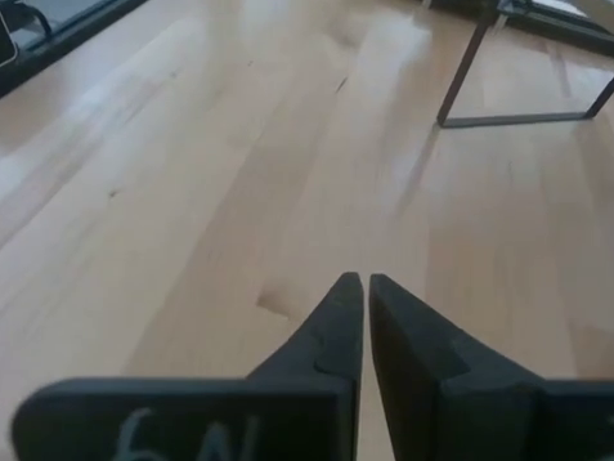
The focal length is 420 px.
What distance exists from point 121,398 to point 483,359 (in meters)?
0.050

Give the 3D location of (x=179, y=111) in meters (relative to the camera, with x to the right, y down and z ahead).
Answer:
(-0.100, -0.094, 0.336)

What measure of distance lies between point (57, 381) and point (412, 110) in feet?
1.120

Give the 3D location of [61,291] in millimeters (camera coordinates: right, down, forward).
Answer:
(-128, 32, 223)

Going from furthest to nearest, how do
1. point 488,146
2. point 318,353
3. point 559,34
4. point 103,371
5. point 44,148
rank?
point 559,34
point 488,146
point 44,148
point 103,371
point 318,353

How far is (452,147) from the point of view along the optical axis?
36.0cm

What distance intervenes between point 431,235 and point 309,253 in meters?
0.090

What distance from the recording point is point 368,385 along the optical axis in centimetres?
21.2

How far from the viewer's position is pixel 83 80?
13.54 inches

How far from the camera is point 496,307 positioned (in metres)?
0.255

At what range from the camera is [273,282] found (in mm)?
244

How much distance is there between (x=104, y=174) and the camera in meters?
0.280

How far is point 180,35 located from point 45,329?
31.5cm

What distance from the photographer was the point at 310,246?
0.265 meters

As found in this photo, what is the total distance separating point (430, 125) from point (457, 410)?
36.0 cm

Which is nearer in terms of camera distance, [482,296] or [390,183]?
[482,296]

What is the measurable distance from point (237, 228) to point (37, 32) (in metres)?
0.256

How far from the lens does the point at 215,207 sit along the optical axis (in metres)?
0.274

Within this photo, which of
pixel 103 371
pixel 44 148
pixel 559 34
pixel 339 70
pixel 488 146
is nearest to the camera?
pixel 103 371

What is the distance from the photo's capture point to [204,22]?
1.440ft

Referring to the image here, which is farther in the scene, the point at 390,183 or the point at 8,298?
the point at 390,183

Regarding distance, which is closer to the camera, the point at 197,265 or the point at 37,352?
the point at 37,352

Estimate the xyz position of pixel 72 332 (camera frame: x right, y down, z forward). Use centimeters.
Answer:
(-11.4, 5.0, 21.0)
